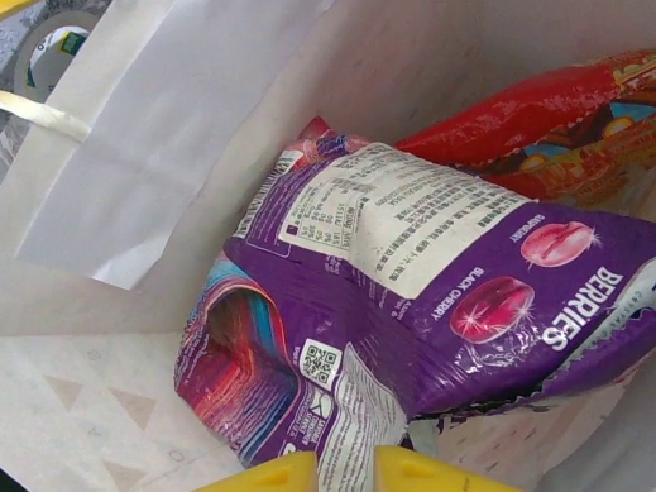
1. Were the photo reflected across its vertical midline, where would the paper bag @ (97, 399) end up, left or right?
right
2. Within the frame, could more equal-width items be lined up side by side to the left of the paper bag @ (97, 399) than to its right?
no
